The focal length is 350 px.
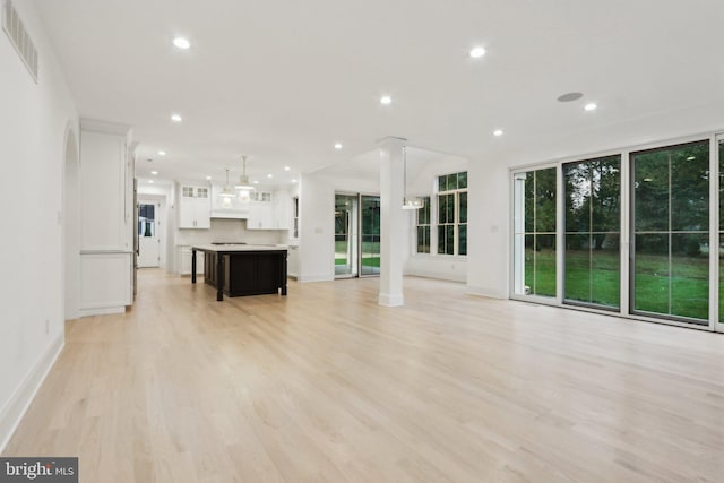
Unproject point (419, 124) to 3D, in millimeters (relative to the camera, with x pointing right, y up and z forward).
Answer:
(841, 1716, 5172)

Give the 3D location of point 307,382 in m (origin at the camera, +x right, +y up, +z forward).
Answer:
(-0.43, -1.10, 2.73)

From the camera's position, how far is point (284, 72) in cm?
355

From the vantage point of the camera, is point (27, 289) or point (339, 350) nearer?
point (27, 289)

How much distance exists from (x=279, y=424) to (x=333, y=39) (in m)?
2.93

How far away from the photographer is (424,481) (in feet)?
5.30

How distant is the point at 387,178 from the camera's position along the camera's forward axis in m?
5.97

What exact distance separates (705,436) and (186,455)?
115 inches

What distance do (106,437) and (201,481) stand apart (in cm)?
78

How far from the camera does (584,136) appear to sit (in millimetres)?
5555

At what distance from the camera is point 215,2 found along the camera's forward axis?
2.49 meters

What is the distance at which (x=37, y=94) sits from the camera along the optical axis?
2.61 metres

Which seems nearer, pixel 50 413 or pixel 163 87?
pixel 50 413

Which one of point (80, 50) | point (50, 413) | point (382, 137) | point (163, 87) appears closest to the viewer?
point (50, 413)

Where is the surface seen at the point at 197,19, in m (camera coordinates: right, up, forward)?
(-1.26, 1.70, 2.69)

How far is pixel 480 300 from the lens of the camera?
6.62 meters

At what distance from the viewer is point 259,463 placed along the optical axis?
1.74 m

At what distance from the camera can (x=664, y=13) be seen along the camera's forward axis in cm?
256

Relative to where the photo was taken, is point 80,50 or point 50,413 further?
point 80,50

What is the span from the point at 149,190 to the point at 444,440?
12237 mm

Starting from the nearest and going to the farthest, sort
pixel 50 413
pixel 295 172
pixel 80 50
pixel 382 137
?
1. pixel 50 413
2. pixel 80 50
3. pixel 382 137
4. pixel 295 172

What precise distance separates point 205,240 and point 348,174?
15.7 feet

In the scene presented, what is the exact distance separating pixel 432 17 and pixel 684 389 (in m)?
3.42
